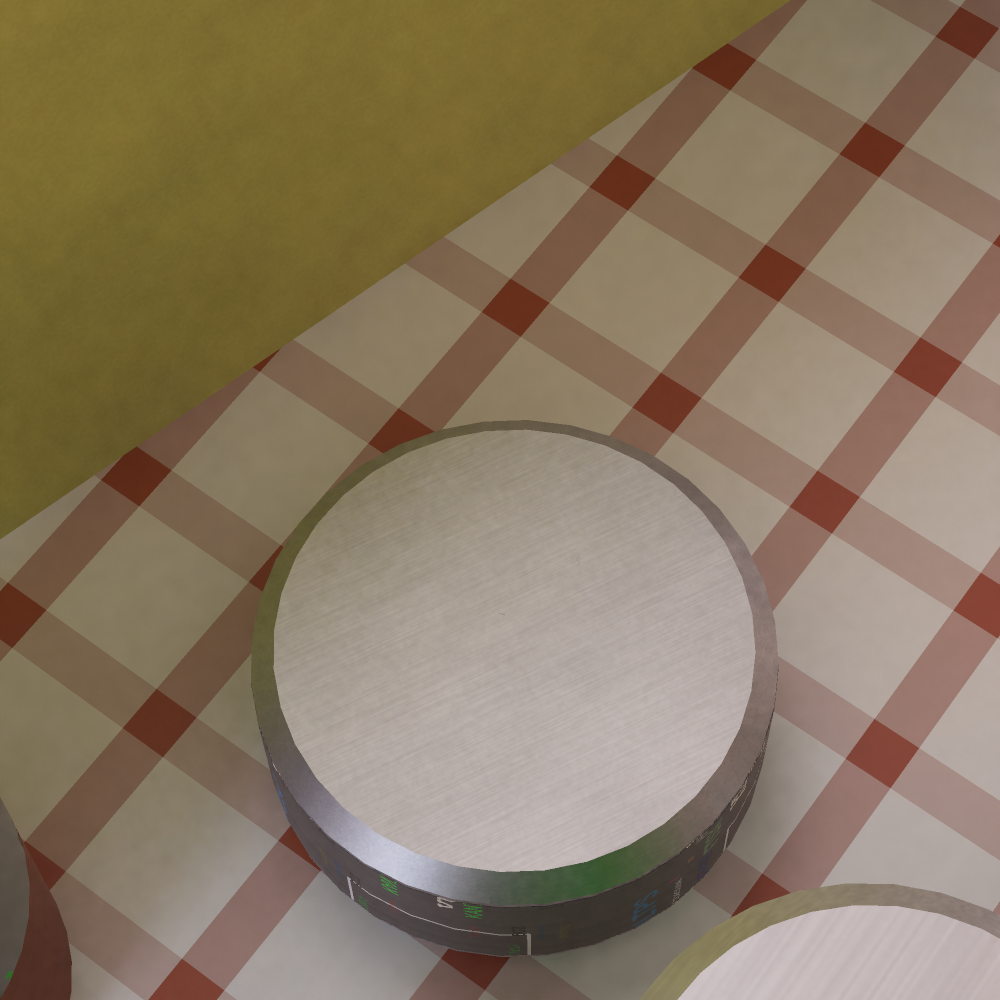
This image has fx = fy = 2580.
depth from camera for the surface at [715, 536]
Measure in m.
~0.420m
Report the depth difference of the surface at [651, 31] with respect to the surface at [986, 968]. Measure in m.
~0.186m
How much further from the lens than the can at pixel [515, 686] is the surface at [749, 3]? Measure in m.
~0.093m
For this image, determine the depth of the surface at [412, 179]. Measure in m.
~0.464m
In this picture, how far from the camera is the surface at [781, 662]? Measure in m.
~0.448m
